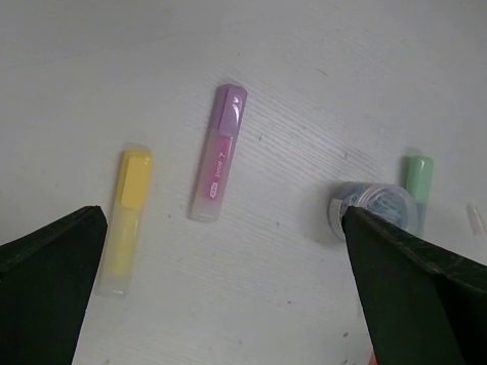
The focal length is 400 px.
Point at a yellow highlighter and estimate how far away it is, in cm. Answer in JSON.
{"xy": [135, 174], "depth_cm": 31.4}
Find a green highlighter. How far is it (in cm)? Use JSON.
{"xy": [419, 165], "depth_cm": 38.9}
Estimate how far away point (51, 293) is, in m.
0.108
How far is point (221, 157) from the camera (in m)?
0.336
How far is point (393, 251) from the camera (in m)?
0.104
